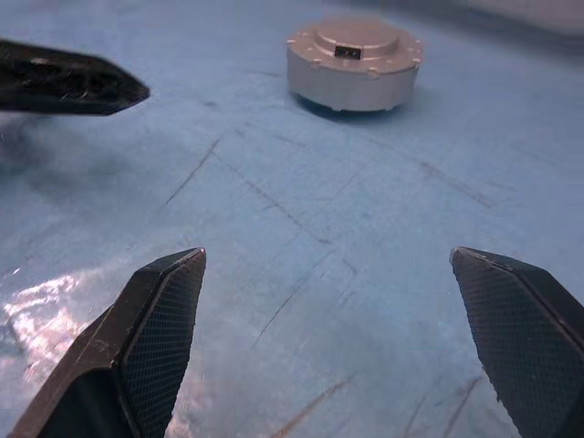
- What distance separates the point at x=240, y=63 from the camera, in cm?
- 30.3 centimetres.
- Does the camera see the point at x=452, y=172 at a greater distance than the point at x=63, y=243? Write 1 for yes and 0 for no.
- 1
- Along the optical axis, what's the offset from the point at x=513, y=332 to the point at x=421, y=48, in cm?
- 16.8 centimetres.
- Which one is farther, camera-wise: the point at x=335, y=234 or the point at x=553, y=358?
- The point at x=335, y=234.
- Kindly provide the distance between the point at x=513, y=332 and the point at x=335, y=234. (in cm)
- 10.2 centimetres.
